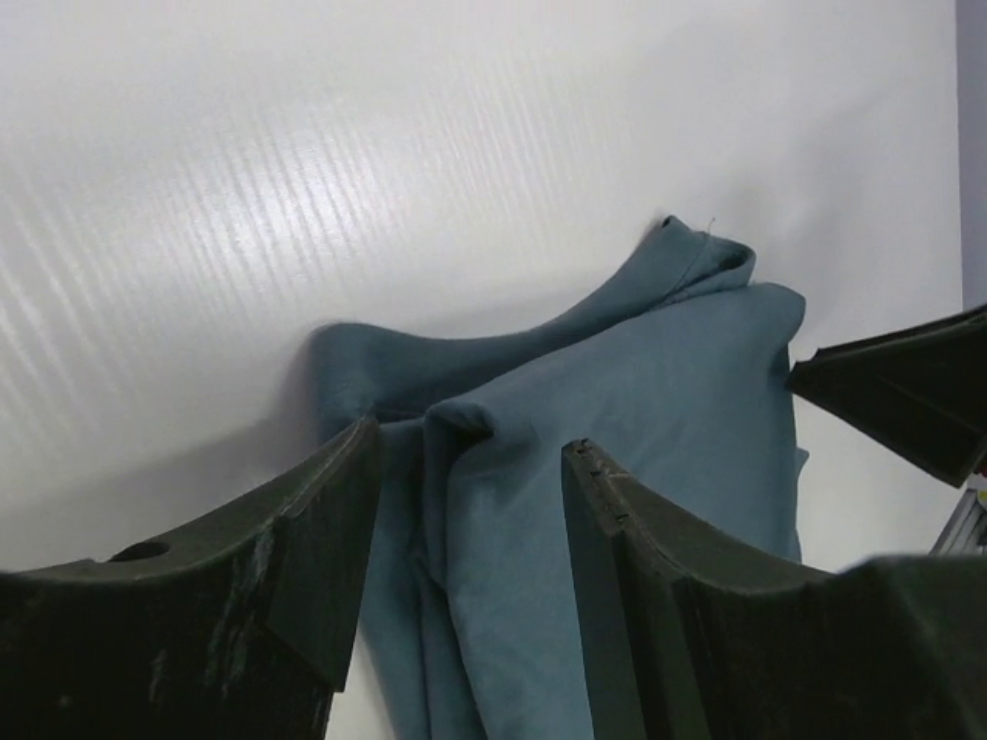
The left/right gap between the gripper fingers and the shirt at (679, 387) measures 9 centimetres to the right.
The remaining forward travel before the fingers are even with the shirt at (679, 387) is 7 centimetres.
